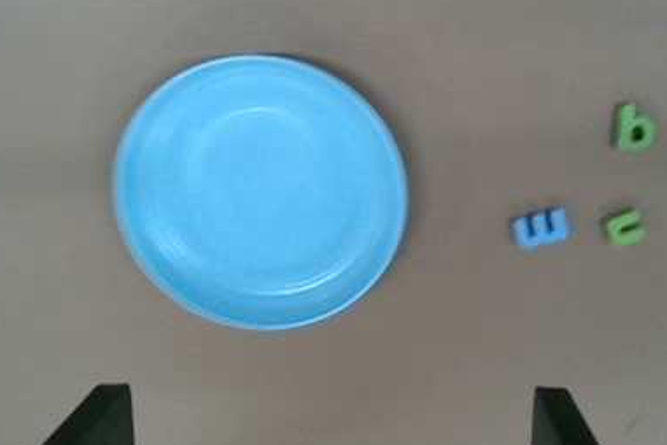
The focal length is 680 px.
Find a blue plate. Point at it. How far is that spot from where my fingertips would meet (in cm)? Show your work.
Where the fingertips would meet: pixel (332, 425), depth ≈ 16.4 cm
Blue plate: pixel (261, 191), depth ≈ 48.7 cm
Ahead = object depth - fingertip depth = 48.7 - 16.4 = 32.3 cm
Right of the fingertips ≈ -7.1 cm
Down from the fingertips ≈ -4.6 cm
Distance = sqrt(ahead^2 + right^2 + down^2) = sqrt(32.3^2 + (-7.1)^2 + (-4.6)^2) = 33.4 cm
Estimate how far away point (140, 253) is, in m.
0.48
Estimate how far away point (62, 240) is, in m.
0.50
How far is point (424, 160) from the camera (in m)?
0.48
